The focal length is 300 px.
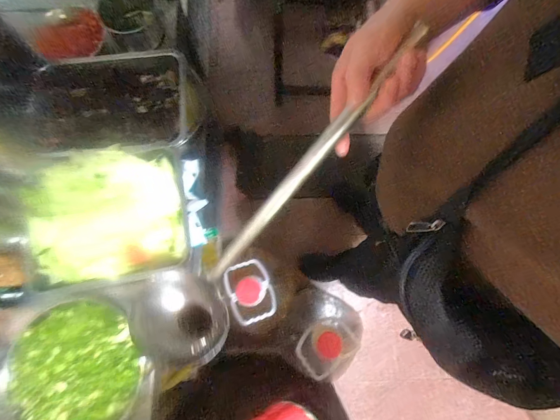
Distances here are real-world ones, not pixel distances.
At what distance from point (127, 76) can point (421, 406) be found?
1556 mm

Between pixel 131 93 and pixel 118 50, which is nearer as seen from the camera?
pixel 131 93

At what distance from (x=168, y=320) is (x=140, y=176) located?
0.290m

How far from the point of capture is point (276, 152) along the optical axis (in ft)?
3.962

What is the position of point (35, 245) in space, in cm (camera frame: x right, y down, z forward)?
(-42.2, 6.2, 51.9)

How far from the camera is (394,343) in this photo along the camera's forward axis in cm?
126.5

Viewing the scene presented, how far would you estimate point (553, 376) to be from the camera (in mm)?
258

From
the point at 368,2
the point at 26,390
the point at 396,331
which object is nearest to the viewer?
the point at 26,390

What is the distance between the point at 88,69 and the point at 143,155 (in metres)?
0.209

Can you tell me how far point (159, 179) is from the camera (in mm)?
562

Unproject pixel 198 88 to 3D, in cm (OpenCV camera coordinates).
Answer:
(-22.9, -34.2, 84.6)

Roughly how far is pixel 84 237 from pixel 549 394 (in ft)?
2.075

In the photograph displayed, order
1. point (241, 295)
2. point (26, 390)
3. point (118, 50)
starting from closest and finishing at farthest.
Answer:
point (26, 390), point (118, 50), point (241, 295)

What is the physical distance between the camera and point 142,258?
530 mm

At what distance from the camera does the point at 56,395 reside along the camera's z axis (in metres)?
0.460

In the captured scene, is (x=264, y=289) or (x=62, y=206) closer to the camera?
(x=62, y=206)

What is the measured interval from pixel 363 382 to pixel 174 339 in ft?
3.711

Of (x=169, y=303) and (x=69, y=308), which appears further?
(x=69, y=308)

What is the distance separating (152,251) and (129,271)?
0.159 feet

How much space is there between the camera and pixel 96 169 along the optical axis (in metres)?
0.546

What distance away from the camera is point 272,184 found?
51.00 inches

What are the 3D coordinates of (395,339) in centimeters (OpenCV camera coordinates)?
(48.9, 54.8, 126.8)

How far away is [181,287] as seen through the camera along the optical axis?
40.0cm
